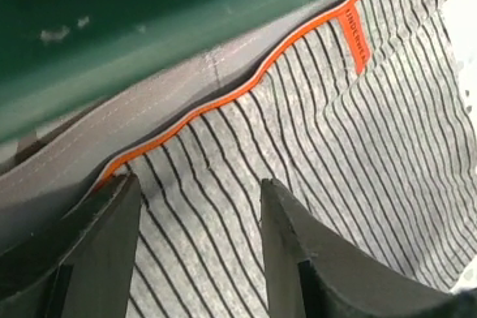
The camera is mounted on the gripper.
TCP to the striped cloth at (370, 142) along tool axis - 0.059 m
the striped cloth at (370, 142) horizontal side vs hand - right
